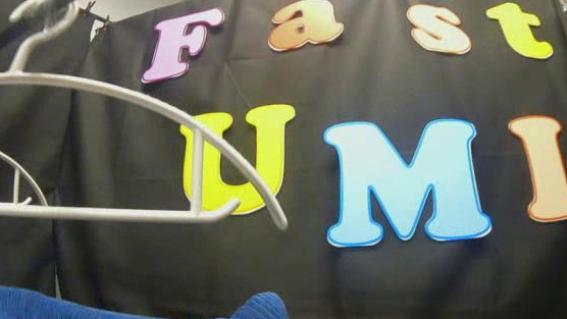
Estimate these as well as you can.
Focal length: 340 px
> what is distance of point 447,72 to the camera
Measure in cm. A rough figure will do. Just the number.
75
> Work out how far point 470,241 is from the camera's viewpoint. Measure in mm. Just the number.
582
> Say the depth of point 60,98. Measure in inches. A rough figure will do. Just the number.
40
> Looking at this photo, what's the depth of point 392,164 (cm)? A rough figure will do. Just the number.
69
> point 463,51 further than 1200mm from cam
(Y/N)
N
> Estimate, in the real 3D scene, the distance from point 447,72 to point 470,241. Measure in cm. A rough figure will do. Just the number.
48
